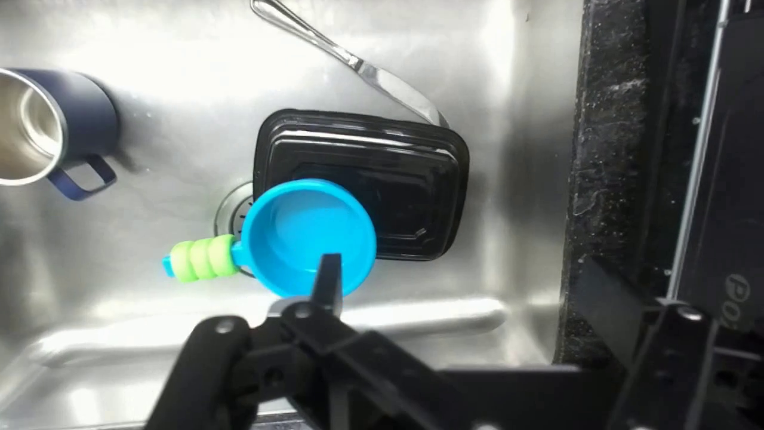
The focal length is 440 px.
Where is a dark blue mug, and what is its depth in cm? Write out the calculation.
Location: (90, 120)
Endpoints: (55, 186), (61, 71)
Size in pixels = sqrt((61 - 55)^2 + (186 - 71)^2) = 115 px
Real size: about 9.8 cm
Distance = focal length * real size / size in pixels = 440 * 9.8 / 115 = 37.5 cm
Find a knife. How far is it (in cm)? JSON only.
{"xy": [388, 84], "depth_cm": 43.6}
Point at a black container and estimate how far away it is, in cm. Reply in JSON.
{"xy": [412, 185], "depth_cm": 42.8}
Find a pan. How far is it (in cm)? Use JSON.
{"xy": [298, 221], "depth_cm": 40.9}
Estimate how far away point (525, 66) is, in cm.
41.5
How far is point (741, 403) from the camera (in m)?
0.112
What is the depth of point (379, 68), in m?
0.430
